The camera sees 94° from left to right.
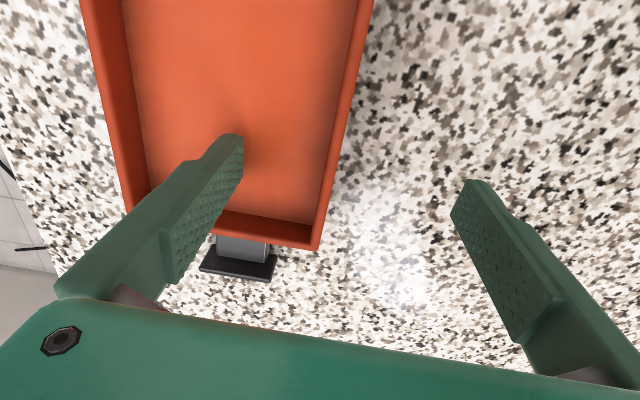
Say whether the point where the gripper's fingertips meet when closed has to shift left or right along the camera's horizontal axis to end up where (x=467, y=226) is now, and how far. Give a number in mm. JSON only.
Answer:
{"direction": "right", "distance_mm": 50}

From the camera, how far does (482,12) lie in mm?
136

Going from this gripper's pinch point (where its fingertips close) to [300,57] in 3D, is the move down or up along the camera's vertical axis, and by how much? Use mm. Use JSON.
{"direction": "up", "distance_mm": 48}

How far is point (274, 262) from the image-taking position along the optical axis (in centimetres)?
21.7

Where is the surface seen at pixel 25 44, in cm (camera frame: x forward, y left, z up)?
(15.7, 15.4, 8.1)

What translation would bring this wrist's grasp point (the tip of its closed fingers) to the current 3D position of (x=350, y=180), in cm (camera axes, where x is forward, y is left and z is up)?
(4.2, -0.4, 0.1)

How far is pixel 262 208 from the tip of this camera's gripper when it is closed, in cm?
5.4

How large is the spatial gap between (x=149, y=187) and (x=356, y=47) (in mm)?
128

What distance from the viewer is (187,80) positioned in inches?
5.20

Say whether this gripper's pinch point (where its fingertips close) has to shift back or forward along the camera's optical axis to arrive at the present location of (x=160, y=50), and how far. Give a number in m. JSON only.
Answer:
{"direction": "back", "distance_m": 0.019}

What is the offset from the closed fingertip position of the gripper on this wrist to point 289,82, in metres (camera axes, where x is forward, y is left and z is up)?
(-0.015, 0.029, 0.040)

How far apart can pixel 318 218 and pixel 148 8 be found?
0.364 feet

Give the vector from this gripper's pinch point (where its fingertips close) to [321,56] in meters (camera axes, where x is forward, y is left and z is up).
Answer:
(-0.022, 0.015, 0.048)

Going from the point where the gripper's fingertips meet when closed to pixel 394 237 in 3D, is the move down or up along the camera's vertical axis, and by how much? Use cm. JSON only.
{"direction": "down", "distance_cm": 3.7}

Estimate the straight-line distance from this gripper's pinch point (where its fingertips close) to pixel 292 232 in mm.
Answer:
44

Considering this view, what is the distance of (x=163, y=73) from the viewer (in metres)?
0.131

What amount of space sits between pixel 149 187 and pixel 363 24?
0.436ft

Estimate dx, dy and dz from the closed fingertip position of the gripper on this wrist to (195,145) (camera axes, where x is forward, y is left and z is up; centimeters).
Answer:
(0.4, 7.7, 1.6)

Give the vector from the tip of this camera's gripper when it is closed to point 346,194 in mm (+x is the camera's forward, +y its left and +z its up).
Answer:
(48, -2, -7)

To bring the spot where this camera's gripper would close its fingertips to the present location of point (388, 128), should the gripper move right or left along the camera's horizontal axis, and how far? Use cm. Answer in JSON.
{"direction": "right", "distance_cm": 2.3}
